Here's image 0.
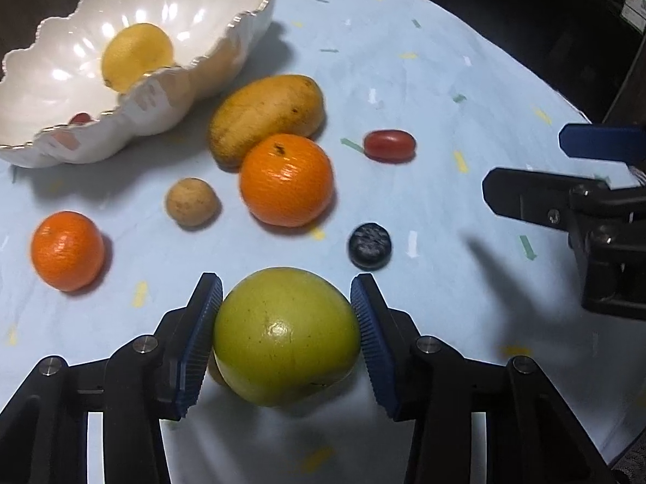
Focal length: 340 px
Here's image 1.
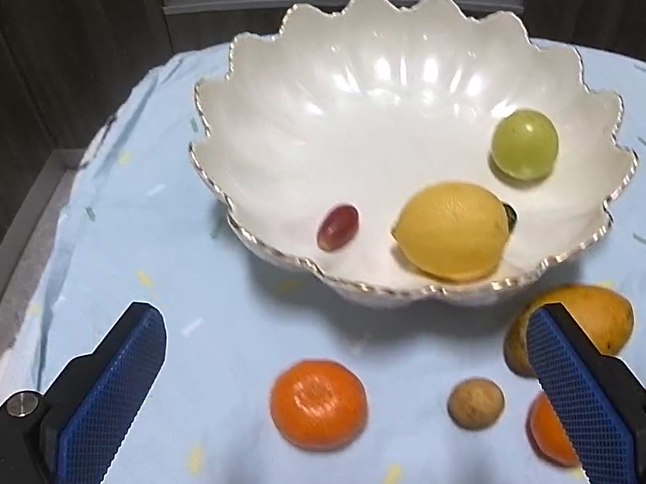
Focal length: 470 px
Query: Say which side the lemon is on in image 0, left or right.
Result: left
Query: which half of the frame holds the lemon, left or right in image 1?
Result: right
